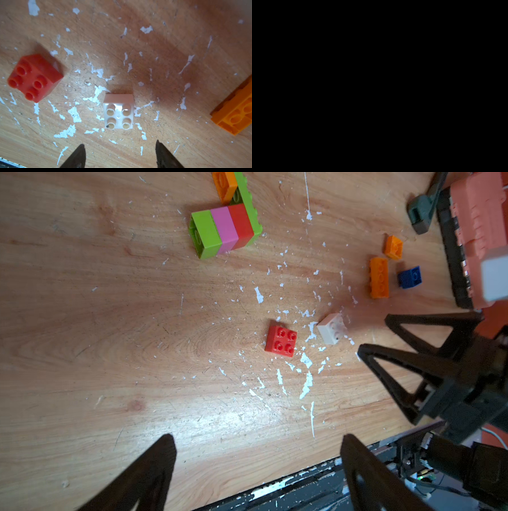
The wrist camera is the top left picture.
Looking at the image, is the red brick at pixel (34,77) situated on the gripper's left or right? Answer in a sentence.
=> Relative to the gripper, the red brick at pixel (34,77) is on the left.
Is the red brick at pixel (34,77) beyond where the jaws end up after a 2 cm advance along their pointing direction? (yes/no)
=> yes
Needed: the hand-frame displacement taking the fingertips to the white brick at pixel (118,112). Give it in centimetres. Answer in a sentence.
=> The TCP reaches the white brick at pixel (118,112) after a tool-frame translation of 0.3 cm left, 1.8 cm up and 2.8 cm forward.
